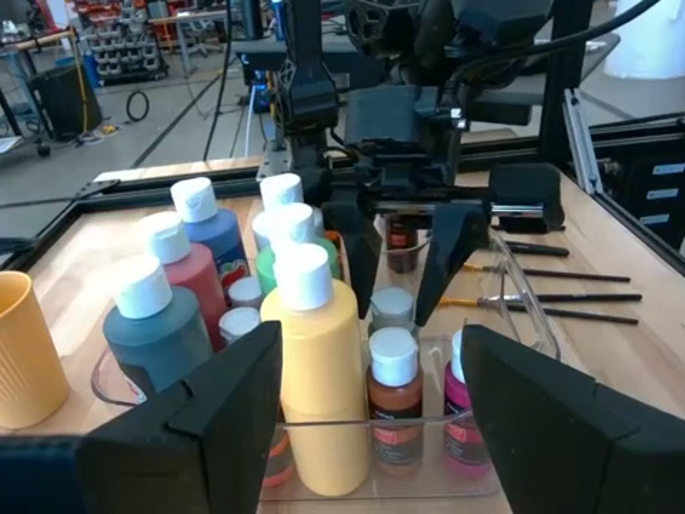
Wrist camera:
[request] Toward which side of the frame must the blue bottle at pixel 210,222 be moved to get to the white cap at pixel 391,343? Say left or right.
[reply] right
[request] Is the yellow bottle at pixel 308,304 right of the claw? True or false?
[reply] false
[request] Imagine someone sliding the orange cup at pixel 14,383 over to the white cap at pixel 391,343. Right or left, in the image?
[reply] right
[request] Down or up: in the picture, where is the white cap at pixel 391,343 compared with the blue bottle at pixel 210,222?
[reply] down
